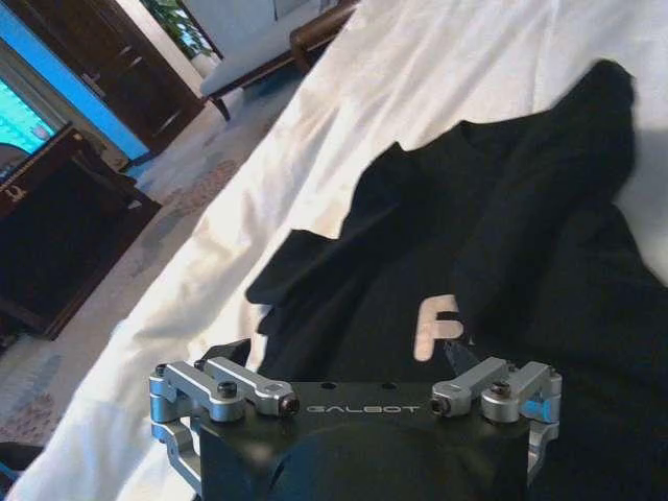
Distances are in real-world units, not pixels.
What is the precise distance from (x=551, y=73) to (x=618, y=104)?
0.387 ft

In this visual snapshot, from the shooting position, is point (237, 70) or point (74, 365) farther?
point (237, 70)

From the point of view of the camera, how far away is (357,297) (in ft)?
1.103

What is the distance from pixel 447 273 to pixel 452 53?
1.274 feet

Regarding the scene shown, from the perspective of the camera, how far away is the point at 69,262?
9.982 ft

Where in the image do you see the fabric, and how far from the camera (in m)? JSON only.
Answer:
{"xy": [344, 355], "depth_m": 0.309}

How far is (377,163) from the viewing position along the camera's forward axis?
13.63 inches

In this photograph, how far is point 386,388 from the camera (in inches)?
5.52

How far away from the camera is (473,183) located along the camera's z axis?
34.9cm

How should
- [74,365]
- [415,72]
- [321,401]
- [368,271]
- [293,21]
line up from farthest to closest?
[293,21]
[74,365]
[415,72]
[368,271]
[321,401]

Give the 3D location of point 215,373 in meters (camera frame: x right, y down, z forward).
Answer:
(-0.041, 0.043, 0.147)

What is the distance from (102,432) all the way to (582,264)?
1.423 feet

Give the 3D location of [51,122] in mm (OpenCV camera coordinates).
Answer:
(-2695, -1276, 3943)

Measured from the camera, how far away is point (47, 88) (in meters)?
3.904

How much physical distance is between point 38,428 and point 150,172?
2.850 meters

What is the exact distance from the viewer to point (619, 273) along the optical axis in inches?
8.88

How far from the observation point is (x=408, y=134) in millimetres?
482

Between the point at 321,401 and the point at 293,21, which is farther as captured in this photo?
the point at 293,21
